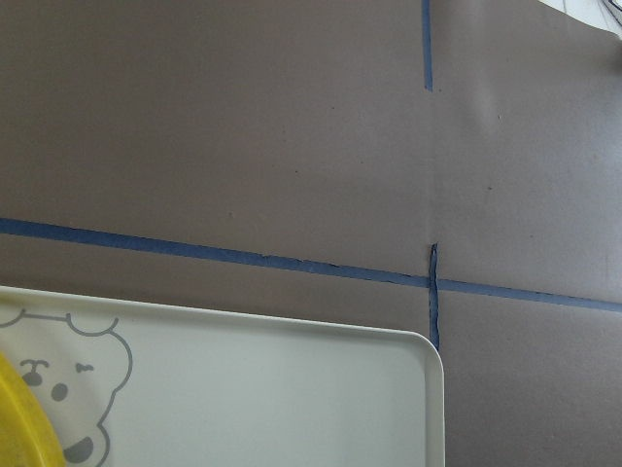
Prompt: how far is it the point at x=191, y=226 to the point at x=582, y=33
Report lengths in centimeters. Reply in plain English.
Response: That's roughly 61.3 cm.

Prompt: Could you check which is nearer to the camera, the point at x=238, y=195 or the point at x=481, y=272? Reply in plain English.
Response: The point at x=238, y=195 is nearer.

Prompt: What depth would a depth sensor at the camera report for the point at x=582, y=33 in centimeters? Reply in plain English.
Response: Roughly 62.6 cm.

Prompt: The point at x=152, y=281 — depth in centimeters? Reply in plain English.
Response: It's about 32.0 cm away.

